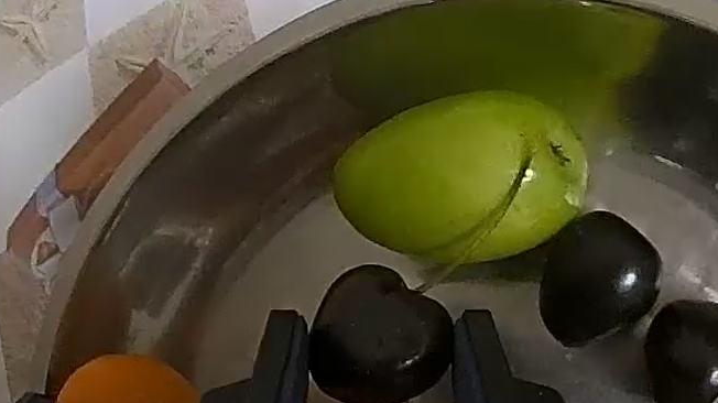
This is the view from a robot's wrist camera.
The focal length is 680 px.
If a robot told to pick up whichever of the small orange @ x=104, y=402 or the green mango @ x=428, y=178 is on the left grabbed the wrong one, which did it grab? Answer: the green mango
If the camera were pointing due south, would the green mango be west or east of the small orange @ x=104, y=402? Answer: west
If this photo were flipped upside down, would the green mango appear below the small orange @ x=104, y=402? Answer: yes
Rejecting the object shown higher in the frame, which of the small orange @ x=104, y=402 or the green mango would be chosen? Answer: the small orange
